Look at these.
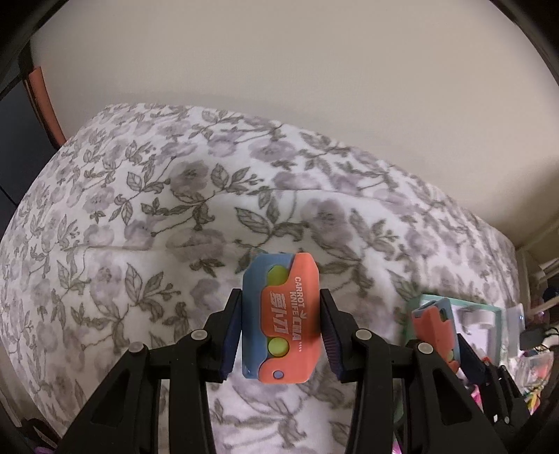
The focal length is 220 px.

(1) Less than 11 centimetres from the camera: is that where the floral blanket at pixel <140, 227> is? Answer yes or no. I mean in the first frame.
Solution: No
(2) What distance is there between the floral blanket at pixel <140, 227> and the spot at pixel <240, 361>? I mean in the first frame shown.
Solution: 20.9 centimetres
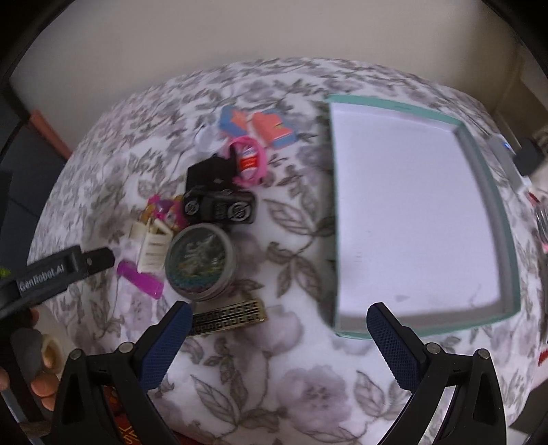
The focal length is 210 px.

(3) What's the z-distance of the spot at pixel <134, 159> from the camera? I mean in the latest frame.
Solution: 29.6 centimetres
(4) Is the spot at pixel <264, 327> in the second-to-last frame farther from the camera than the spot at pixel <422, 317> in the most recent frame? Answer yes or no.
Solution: No
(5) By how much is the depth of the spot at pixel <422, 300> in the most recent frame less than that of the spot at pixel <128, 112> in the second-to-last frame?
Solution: 22.7 centimetres
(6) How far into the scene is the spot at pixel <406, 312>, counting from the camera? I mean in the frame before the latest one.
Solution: 22.7 centimetres
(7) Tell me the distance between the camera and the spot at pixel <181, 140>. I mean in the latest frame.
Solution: 28.8 centimetres
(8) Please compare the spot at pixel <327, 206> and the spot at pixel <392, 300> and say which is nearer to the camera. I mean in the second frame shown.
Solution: The spot at pixel <392, 300>
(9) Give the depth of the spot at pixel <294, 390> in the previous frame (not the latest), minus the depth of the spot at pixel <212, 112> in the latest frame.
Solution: -12.3 centimetres
